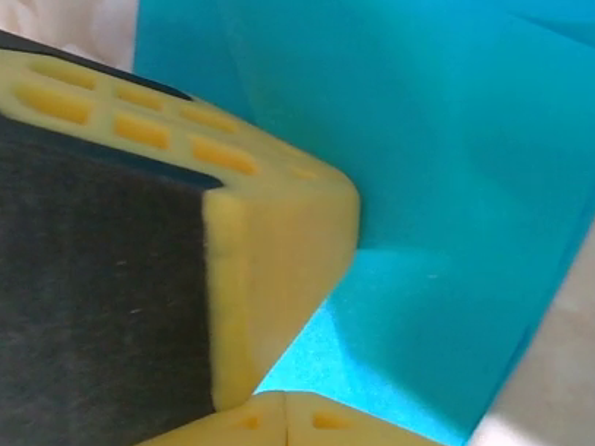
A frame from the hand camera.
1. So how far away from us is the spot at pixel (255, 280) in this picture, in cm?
The depth is 7.6 cm.
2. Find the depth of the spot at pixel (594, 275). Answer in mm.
Approximately 83 mm.
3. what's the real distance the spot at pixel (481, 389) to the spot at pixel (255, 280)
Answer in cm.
roughly 4.7 cm
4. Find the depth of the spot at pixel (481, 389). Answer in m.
Around 0.098 m.
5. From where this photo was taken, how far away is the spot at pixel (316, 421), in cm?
Somewhere near 8.1 cm.
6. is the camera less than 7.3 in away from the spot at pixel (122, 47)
Yep
